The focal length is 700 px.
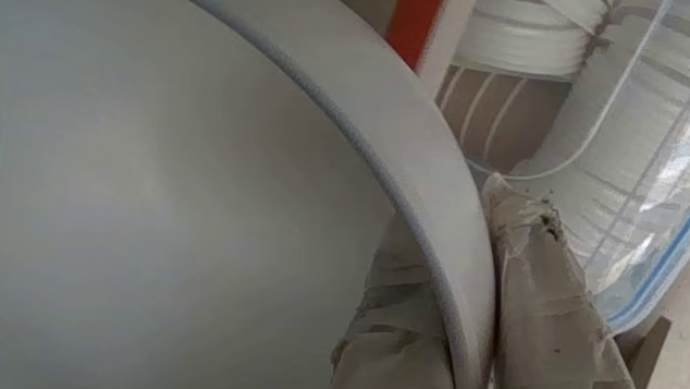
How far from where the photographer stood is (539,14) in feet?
1.108

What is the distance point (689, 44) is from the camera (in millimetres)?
316

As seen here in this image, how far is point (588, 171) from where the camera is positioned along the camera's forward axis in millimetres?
352

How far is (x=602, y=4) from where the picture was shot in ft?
1.104

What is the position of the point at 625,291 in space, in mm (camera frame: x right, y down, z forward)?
(139, 48, 337)

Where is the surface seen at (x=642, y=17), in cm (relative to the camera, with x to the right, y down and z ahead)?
(14.0, -8.3, 32.7)

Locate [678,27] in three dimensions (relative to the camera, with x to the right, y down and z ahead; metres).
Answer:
(0.153, -0.077, 0.317)

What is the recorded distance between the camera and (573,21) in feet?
1.110

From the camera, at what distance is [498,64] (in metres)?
0.349

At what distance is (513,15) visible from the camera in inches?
13.36

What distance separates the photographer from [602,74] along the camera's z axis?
34.0 centimetres

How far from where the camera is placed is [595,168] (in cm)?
34.9
